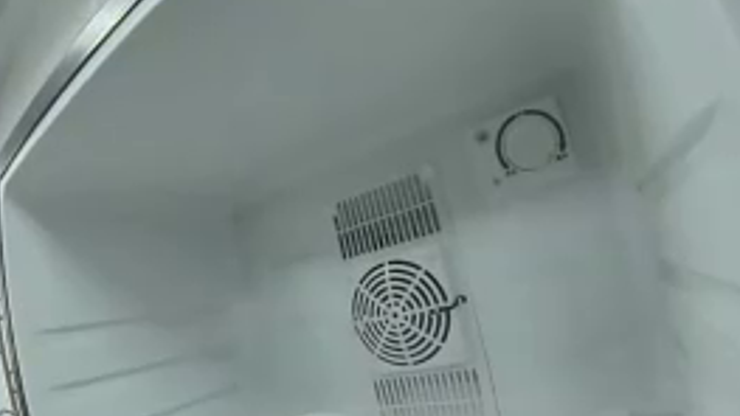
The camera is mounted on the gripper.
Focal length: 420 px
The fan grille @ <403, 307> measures 80 mm across.
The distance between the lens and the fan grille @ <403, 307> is 305 mm.
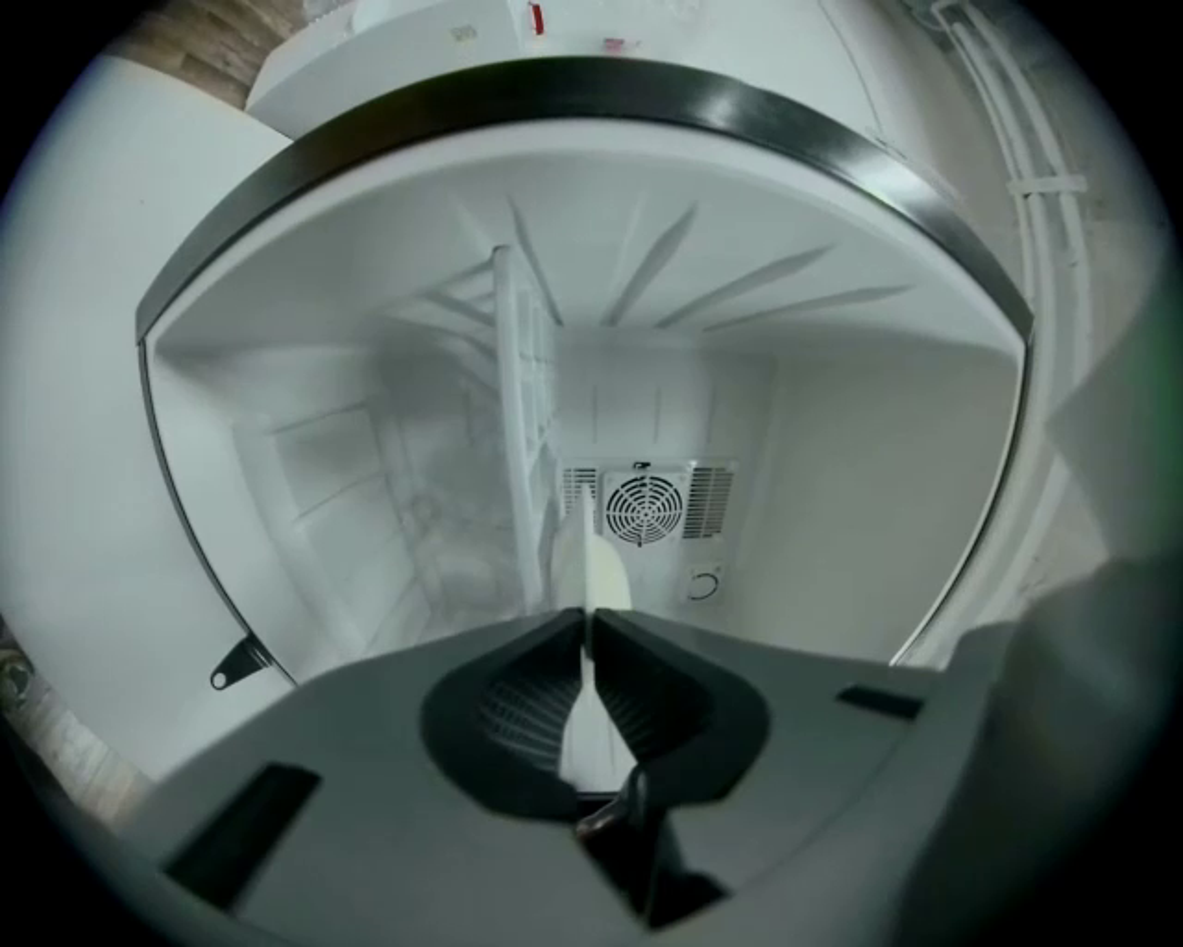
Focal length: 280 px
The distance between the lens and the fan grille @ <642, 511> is 283 mm.
